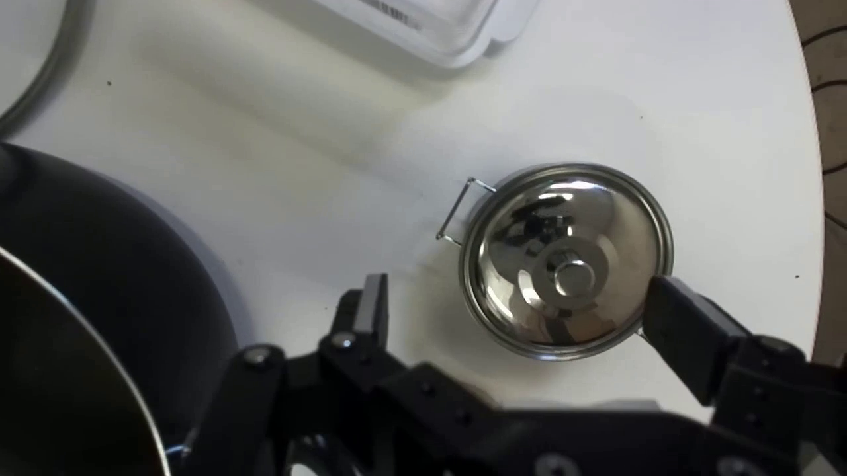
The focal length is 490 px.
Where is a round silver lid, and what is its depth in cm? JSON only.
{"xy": [569, 246], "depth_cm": 22.4}
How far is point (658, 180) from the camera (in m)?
0.257
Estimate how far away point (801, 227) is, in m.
0.264
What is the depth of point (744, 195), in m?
0.259
